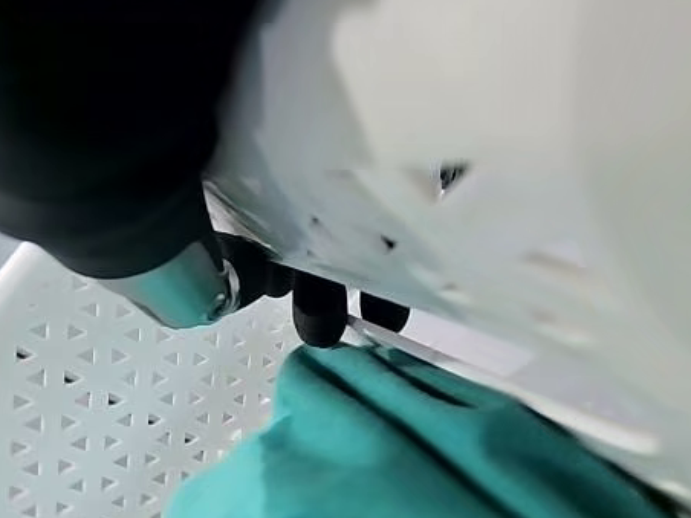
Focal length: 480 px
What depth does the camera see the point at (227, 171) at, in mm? Its depth is about 80 mm.
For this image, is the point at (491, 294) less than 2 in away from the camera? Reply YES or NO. NO
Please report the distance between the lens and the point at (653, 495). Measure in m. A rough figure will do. Depth: 0.07 m.
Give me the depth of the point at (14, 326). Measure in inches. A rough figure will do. Looks like 6 in.
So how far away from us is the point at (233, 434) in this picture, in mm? 197 mm or so.
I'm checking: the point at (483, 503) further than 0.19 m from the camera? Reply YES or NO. NO
